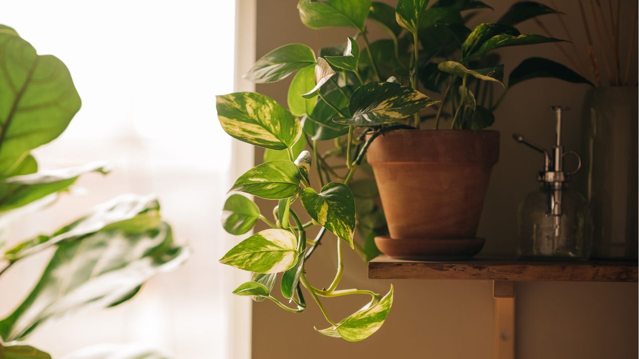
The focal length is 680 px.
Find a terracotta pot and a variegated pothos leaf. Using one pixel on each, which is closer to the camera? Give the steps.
Terracotta pot: pixel (433, 190), depth ≈ 77.2 cm
Variegated pothos leaf: pixel (384, 104), depth ≈ 67.9 cm
Comparison: 67.9 < 77.2
Answer: variegated pothos leaf
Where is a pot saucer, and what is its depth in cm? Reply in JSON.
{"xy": [430, 247], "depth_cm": 77.6}
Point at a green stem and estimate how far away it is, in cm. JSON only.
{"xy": [414, 73], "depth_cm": 79.0}
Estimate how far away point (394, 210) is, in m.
0.79
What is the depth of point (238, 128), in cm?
70.5
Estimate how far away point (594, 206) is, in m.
0.81
